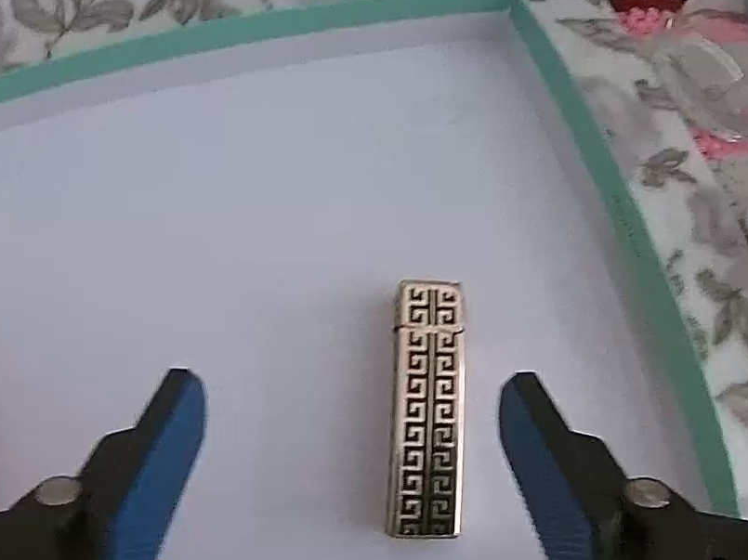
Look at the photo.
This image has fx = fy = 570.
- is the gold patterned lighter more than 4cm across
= no
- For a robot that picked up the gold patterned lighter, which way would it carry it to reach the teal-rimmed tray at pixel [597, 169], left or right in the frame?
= right
